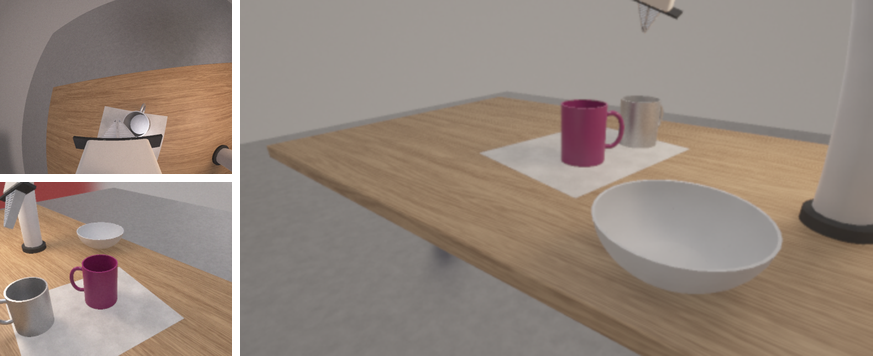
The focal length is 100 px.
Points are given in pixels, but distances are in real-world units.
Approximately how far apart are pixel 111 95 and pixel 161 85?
23.7 centimetres

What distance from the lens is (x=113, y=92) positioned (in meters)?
0.48

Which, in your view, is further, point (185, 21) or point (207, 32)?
point (185, 21)

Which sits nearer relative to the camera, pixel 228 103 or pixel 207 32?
pixel 228 103

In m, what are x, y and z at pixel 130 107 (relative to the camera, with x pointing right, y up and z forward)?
(0.064, -0.087, 0.423)

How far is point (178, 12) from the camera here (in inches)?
63.74

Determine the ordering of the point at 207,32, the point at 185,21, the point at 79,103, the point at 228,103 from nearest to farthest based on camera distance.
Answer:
the point at 228,103 → the point at 79,103 → the point at 207,32 → the point at 185,21

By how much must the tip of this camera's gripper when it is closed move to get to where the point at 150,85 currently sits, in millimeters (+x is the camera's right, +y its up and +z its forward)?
(149, 70, 241)

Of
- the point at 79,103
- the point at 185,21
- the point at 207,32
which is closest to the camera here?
the point at 79,103

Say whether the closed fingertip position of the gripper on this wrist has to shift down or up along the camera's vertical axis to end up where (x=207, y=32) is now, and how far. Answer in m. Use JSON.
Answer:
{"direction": "up", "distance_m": 1.171}

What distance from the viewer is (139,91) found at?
433 mm

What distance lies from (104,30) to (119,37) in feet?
2.17

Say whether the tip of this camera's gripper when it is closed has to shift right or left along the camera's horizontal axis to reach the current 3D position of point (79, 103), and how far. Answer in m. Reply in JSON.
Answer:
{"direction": "left", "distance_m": 0.210}

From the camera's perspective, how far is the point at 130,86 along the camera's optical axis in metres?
0.46

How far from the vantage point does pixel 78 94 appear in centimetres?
56.5

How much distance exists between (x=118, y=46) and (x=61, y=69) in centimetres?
163.0

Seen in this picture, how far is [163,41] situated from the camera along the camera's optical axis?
150.1cm

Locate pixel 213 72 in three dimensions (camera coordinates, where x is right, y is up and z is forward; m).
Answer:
(0.464, 0.068, 0.311)

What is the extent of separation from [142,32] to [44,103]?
293.1cm

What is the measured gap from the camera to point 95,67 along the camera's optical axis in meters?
1.86

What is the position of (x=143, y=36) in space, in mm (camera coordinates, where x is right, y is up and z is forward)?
(528, 981, 1708)

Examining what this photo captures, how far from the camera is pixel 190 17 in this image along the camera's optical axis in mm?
1436

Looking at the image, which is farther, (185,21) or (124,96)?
(185,21)

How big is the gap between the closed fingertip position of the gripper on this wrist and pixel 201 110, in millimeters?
366

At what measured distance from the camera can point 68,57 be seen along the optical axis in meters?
2.43

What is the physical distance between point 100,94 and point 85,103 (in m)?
0.11

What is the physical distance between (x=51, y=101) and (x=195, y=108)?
0.89 m
